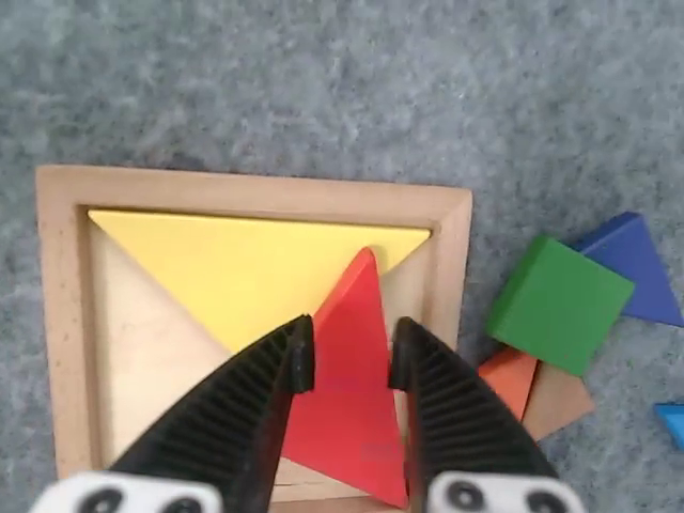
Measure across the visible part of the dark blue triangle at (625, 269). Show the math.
Real span: about 4.0 cm
Opposite edges: (603, 224), (652, 322)
Apparent span = sqrt((652 - 603)^2 + (322 - 224)^2) = 110 px
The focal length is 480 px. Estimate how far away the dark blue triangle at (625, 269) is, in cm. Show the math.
Distance = focal length * real span / apparent span = 480 * 4.0 / 110 = 17.5 cm
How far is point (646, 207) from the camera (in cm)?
17.0
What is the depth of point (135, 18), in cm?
13.2
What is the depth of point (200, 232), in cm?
13.8
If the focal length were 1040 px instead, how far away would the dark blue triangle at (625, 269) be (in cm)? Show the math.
Distance = focal length * real span / apparent span = 1040 * 4.0 / 110 = 37.8 cm
